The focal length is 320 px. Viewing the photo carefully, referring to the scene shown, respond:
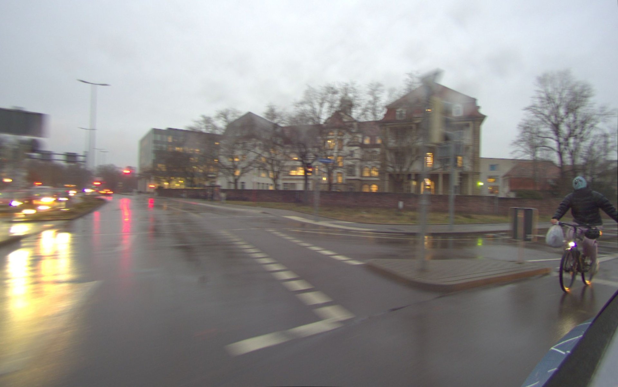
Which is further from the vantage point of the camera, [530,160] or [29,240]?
[530,160]

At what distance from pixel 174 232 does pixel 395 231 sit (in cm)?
982

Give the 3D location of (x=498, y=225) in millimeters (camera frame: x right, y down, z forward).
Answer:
(12125, 2170, 20065)

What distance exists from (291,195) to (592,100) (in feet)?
151

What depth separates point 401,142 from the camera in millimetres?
44617

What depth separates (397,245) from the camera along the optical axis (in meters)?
10.2

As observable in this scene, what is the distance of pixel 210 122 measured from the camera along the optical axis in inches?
2561

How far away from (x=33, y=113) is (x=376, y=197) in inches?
1620

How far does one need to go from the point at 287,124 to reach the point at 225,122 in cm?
3156

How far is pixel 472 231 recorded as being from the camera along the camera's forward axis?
16.5m

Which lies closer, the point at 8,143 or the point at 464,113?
the point at 8,143

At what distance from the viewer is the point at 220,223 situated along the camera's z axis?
14647mm

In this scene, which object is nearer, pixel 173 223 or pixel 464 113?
pixel 173 223

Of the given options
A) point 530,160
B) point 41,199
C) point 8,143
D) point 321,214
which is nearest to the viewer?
point 8,143

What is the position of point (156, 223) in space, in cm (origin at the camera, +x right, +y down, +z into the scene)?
(-690, 148, 1490)

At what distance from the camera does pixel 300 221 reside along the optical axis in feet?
55.8

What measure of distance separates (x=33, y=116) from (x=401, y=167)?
43070 mm

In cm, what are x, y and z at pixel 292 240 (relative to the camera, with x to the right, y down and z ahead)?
(-41, 153, 1013)

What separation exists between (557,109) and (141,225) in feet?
205

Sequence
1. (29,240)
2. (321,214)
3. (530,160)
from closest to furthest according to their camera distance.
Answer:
(29,240)
(321,214)
(530,160)

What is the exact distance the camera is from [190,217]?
17887 millimetres

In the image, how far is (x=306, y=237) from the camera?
10932 millimetres

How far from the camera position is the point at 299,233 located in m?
12.0
